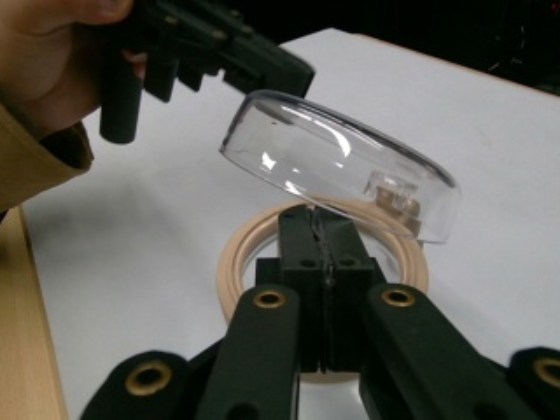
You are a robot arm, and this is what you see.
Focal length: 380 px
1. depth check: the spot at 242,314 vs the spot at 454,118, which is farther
The spot at 454,118
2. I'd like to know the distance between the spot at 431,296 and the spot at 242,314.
7.9 inches
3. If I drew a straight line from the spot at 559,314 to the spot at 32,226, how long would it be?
15.1 inches
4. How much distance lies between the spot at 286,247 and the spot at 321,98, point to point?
15.1 inches
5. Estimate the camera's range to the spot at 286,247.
3.3 inches
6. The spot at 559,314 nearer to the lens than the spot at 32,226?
Yes
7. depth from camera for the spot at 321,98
17.3 inches
